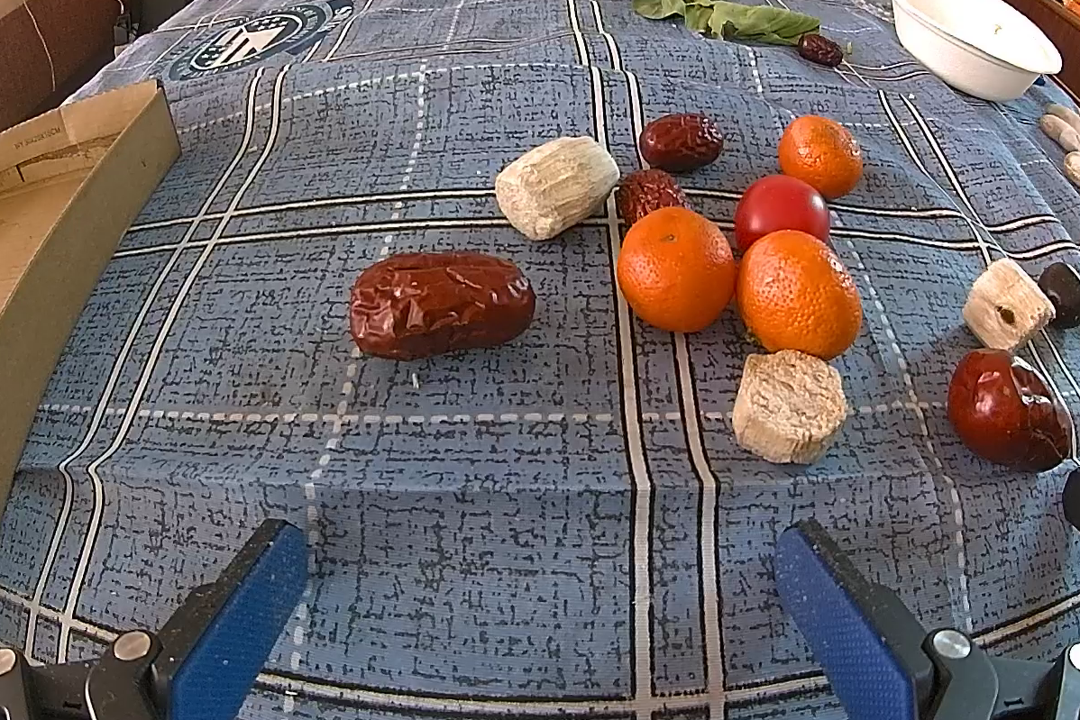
> Using pixel coordinates with the origin at the top-left corner, does the red tomato at (778, 202) have a smaller x value than the big date at (1003, 409)?
yes
> Suppose the large wrinkled date at (417, 304) is dragged straight away from the red tomato at (778, 202). Which way does it move in the camera's view, left or right?
left
> Is a small leftward camera yaw a good way to centre the big date at (1003, 409)?
no
